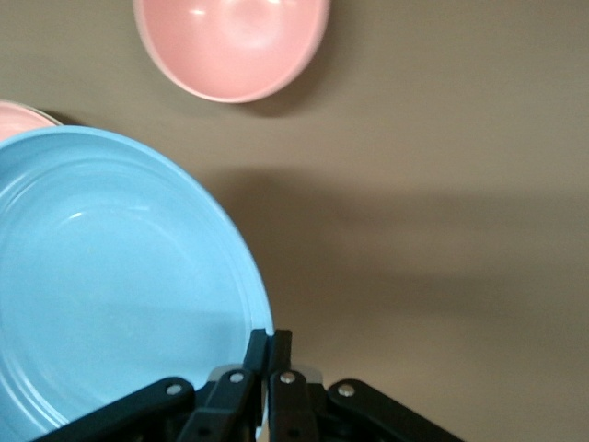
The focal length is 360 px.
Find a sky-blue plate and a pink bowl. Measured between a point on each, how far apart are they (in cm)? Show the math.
Sky-blue plate: pixel (111, 286), depth ≈ 17.9 cm
Pink bowl: pixel (231, 41), depth ≈ 29.1 cm
Gap in the image plane ≈ 18.5 cm
Depth gap = 29.1 − 17.9 = 11.2 cm
Straight-line distance = √(gap in the image plane² + depth gap²) = √(18.5² + 11.2²) = 21.6 cm
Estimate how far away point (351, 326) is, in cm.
34.3
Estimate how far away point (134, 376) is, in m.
0.18
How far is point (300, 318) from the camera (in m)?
0.35
